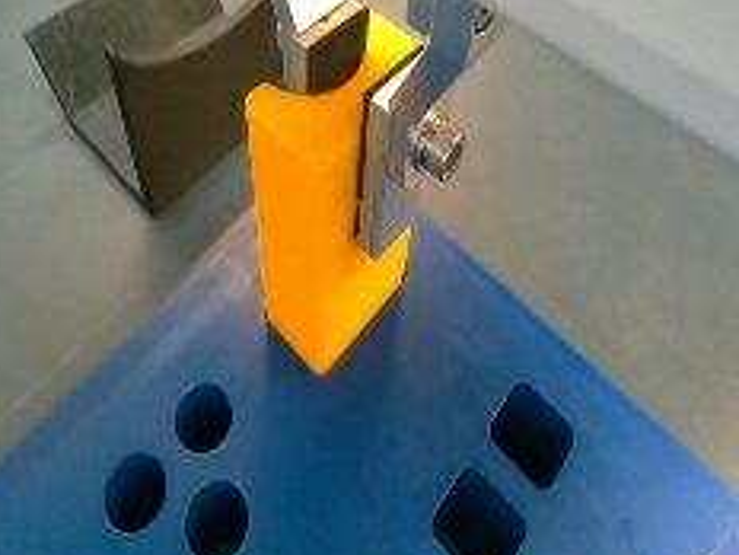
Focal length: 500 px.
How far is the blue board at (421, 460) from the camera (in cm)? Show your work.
Actual span ~ 22.6 cm
Edges: (1, 460), (695, 460)
Apparent span = 695 - 1 = 694 px
Depth = focal length * actual span / apparent span = 500 * 22.6 / 694 = 16.3 cm
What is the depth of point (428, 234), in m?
0.20
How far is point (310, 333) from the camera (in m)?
0.16
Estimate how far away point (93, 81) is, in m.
0.30
